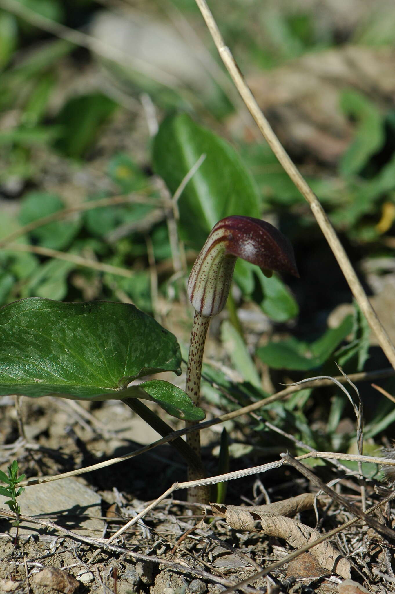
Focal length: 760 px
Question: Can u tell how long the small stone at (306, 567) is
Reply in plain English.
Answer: Along its longest axis, the small stone at (306, 567) measures 0.016m.

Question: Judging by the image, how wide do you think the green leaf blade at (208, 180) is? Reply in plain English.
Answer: The green leaf blade at (208, 180) is roughly 0.040m across.

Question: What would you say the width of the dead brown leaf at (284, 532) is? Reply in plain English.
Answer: Measured across, the dead brown leaf at (284, 532) comes to 0.017m.

